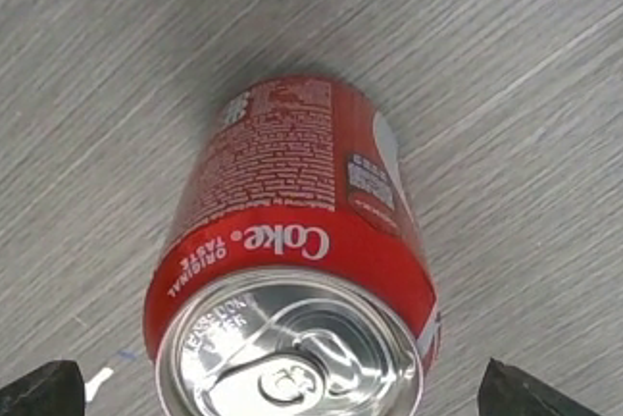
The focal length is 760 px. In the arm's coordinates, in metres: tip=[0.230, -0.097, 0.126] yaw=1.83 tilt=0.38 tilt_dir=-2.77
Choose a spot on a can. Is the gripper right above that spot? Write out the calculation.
Can: at (291, 278)
Where the gripper would land: (279, 369)
Error right in the picture: about 0.003 m
Error up in the picture: about 0.020 m
Picture right, in the arm's axes = (cos(yaw), sin(yaw)) = (cos(1.83), sin(1.83)) = (-0.256, 0.967)
Picture up, in the arm's axes = (-sin(yaw), cos(yaw)) = (-0.967, -0.256)
Move = error right * picture right + error up * picture up = 0.003 * (-0.256, 0.967) + 0.020 * (-0.967, -0.256) = (-0.020, -0.002) m
New position = tip + move = (0.230, -0.097) + (-0.020, -0.002) = (0.210, -0.099) m
Length of the move = sqrt((-0.020)^2 + (-0.002)^2) = 0.02010 m
Lined up (within 0.02 m)? 0.02010 >= 0.02, so no
